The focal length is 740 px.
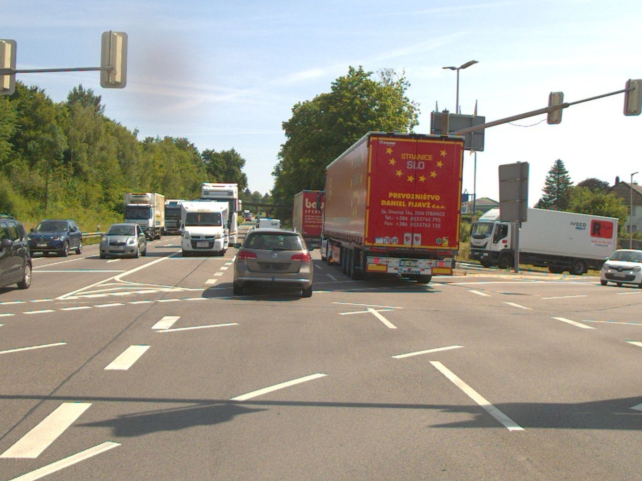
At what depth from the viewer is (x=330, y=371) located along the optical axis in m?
8.13

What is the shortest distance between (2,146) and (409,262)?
190ft

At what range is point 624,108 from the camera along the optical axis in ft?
75.3

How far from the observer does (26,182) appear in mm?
72126

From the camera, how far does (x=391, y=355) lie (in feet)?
30.1

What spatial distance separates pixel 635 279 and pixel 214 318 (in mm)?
23556

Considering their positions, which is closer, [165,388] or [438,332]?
[165,388]

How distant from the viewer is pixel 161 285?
1797cm

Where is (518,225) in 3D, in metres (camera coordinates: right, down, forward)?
(9.63, -0.69, 36.64)

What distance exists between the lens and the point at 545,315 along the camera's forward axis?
14650 mm

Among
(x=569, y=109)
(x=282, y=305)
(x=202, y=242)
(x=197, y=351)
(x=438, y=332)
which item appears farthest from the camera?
(x=202, y=242)

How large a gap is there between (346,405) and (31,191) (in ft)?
240

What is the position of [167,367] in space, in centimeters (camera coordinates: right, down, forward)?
(-164, 129, 794)

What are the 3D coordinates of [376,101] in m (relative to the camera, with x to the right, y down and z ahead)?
(5.85, -13.93, 77.94)

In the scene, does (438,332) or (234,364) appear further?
(438,332)

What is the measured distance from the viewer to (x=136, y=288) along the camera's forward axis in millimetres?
17209

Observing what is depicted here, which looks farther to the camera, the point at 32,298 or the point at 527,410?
the point at 32,298

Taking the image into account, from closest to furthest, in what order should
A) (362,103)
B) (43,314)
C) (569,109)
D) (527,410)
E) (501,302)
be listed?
(527,410), (43,314), (501,302), (569,109), (362,103)

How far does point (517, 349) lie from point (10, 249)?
11092mm

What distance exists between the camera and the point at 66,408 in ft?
20.2

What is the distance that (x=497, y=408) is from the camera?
21.3 feet

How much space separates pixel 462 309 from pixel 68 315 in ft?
25.1

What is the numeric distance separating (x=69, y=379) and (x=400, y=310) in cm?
827
